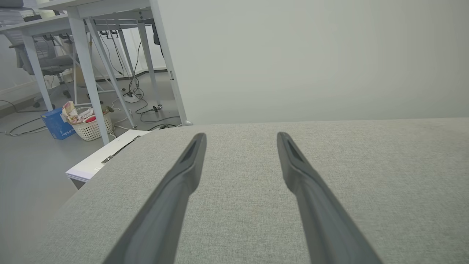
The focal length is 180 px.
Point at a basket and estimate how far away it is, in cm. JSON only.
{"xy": [87, 129], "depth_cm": 120.1}
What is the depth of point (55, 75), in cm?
212.3
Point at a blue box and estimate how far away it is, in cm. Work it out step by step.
Pixel: (61, 128)
Edges: (50, 111), (66, 137)
Apparent size = √((66 - 50)² + (137 - 111)²) = 31 px
True size ≈ 22.0 cm
Depth = focal length · true size / apparent size = 180 · 22.0 / 31 = 127.7 cm
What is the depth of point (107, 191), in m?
0.30
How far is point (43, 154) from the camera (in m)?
1.19
